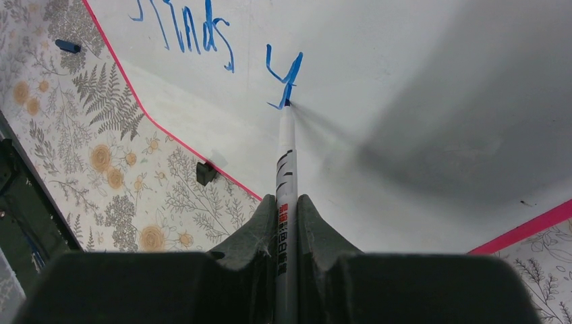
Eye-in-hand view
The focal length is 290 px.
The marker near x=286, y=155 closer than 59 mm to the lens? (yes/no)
no

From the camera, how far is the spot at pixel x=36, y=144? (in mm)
~466 mm

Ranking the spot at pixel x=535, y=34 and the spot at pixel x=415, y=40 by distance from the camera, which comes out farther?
the spot at pixel x=415, y=40

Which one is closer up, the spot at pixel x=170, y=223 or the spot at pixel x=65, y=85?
the spot at pixel x=170, y=223

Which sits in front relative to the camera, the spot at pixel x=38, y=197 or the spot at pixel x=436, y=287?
the spot at pixel x=436, y=287

